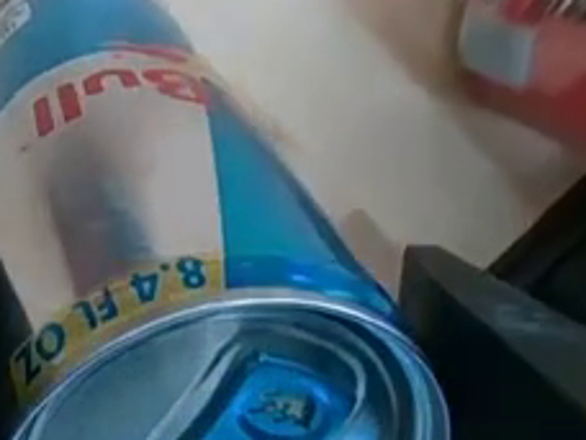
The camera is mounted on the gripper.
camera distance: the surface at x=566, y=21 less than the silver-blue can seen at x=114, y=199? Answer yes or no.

No.

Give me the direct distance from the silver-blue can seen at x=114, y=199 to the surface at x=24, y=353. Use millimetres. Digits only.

20

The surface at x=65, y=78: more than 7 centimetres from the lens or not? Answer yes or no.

Yes.

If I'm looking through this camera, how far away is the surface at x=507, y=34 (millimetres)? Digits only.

267

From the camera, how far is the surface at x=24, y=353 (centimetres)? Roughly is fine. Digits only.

8

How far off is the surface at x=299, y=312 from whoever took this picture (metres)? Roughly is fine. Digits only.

0.08

